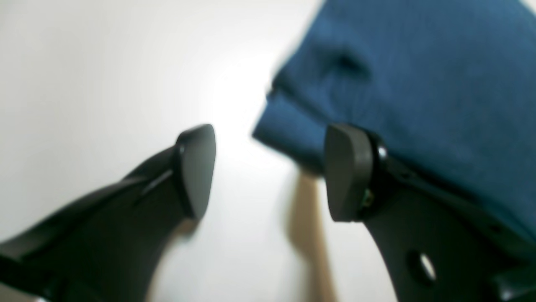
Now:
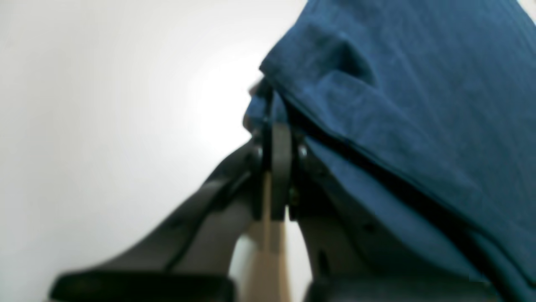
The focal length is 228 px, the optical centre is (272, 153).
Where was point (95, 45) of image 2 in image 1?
[143, 61]
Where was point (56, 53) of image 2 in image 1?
[115, 69]
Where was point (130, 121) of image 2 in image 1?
[172, 117]
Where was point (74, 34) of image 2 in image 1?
[127, 53]
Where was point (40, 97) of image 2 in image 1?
[106, 103]
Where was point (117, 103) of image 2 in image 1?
[163, 104]
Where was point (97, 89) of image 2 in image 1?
[147, 94]
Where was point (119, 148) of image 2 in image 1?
[166, 139]
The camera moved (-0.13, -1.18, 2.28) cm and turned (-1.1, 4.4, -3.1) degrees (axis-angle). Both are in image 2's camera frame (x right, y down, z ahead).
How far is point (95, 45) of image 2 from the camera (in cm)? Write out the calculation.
Match in image 1: (143, 61)
Lens distortion: small
With the camera's turn undone = (143, 61) rotated by (1.1, -4.4, 3.1) degrees = (123, 44)
Disparity in x = 123 - 95 = 28 px
Pixels from centre = 123 - 272 = -149 px
Depth = (focal length × move right - pixels from centre × move ahead) / disparity = (228 × (-0.13) - (-149) × 2.28) / 28 = (-29.64 - (-339.72)) / 28 = 310.08 / 28 = 11.1 cm
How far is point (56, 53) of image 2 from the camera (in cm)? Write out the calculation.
Match in image 1: (115, 69)
Lens distortion: small
With the camera's turn undone = (115, 69) rotated by (1.1, -4.4, 3.1) degrees = (92, 49)
Disparity in x = 92 - 56 = 36 px
Pixels from centre = 92 - 272 = -180 px
Depth = (focal length × move right - pixels from centre × move ahead) / disparity = (228 × (-0.13) - (-180) × 2.28) / 36 = (-29.64 - (-410.4)) / 36 = 380.76 / 36 = 10.6 cm
